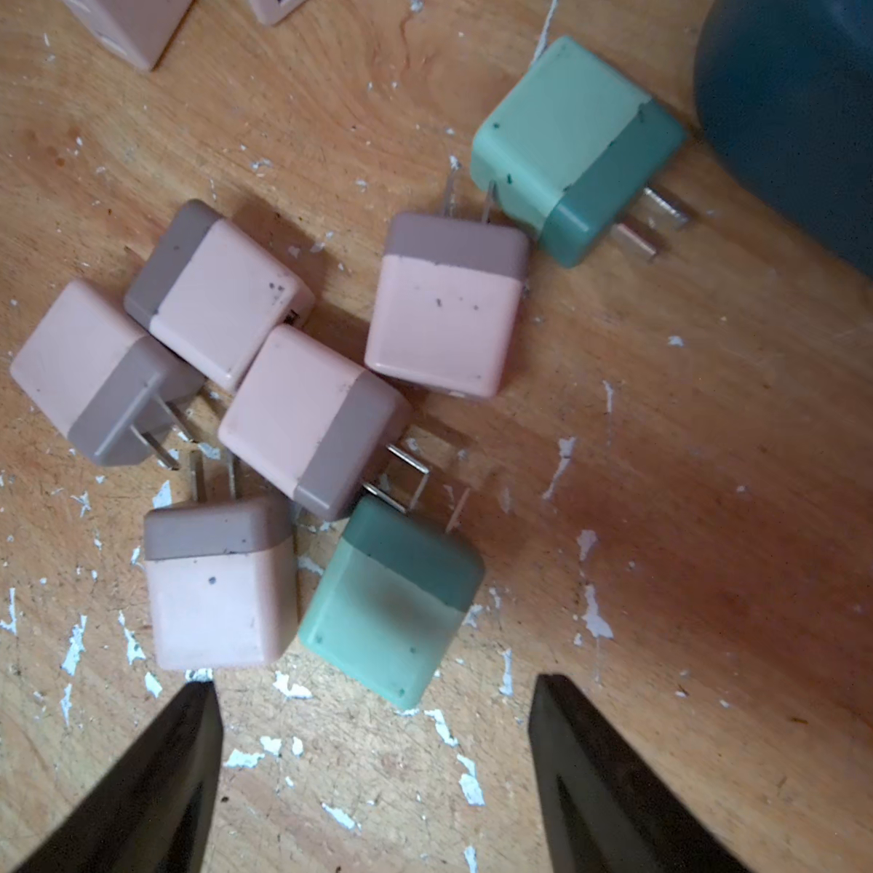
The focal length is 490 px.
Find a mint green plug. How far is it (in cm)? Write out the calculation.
Pixel: (572, 147)
Edges: (507, 94), (631, 201)
Size in the image = √((631 − 507)² + (201 − 94)²) = 164 px
Actual size ≈ 4.6 cm
Distance = focal length × actual size / size in the image = 490 × 4.6 / 164 = 13.7 cm
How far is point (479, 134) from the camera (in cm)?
14.6
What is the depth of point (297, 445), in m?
0.148
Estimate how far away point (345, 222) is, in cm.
17.3
